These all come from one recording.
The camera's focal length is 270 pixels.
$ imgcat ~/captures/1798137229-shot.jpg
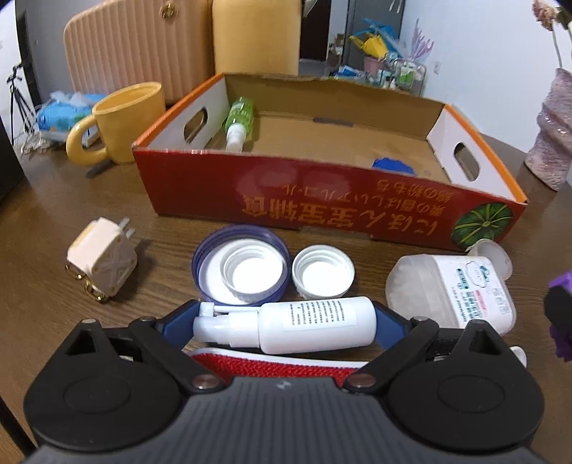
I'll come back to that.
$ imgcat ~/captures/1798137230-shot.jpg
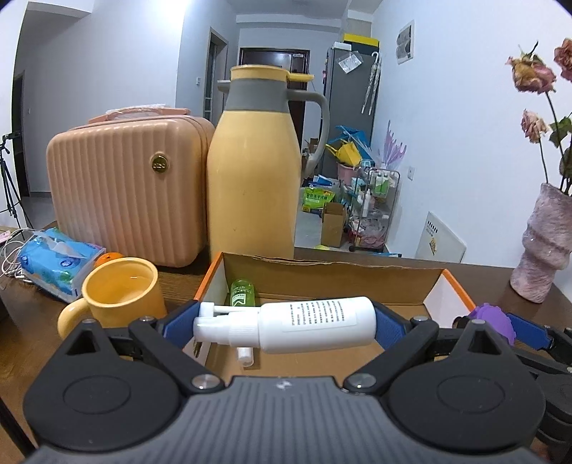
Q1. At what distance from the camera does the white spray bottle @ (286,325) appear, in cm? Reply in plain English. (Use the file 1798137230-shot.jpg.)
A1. Along the camera's viewing axis, the white spray bottle @ (286,325) is 12.4 cm out.

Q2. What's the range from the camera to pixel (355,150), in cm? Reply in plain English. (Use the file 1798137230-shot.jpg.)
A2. Judging by eye, pixel (355,150) is 236.0 cm from the camera.

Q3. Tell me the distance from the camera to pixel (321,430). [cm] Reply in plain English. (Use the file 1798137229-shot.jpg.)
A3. Pixel (321,430) appears at a camera distance of 4.3 cm.

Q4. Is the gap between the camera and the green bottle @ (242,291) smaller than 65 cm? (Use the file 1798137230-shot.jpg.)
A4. yes

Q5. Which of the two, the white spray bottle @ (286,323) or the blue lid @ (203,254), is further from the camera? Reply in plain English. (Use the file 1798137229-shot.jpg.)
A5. Depth comparison of the white spray bottle @ (286,323) and the blue lid @ (203,254): the farther is the blue lid.

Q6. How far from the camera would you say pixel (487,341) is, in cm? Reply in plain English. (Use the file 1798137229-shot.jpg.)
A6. From the lens, pixel (487,341) is about 7.3 cm away.

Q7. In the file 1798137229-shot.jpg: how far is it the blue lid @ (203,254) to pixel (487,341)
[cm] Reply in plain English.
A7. The actual distance between the blue lid @ (203,254) and pixel (487,341) is close to 17.3 cm.

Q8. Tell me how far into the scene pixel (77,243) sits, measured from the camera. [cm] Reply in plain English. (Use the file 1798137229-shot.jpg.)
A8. Pixel (77,243) appears at a camera distance of 14.8 cm.

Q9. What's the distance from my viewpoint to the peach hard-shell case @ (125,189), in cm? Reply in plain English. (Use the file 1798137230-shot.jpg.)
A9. Looking through the camera, the peach hard-shell case @ (125,189) is about 33.6 cm away.

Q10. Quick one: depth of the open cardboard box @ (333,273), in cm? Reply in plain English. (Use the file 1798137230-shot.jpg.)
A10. The open cardboard box @ (333,273) has a depth from the camera of 35.3 cm.

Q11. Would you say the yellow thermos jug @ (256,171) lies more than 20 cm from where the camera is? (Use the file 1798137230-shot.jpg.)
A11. yes

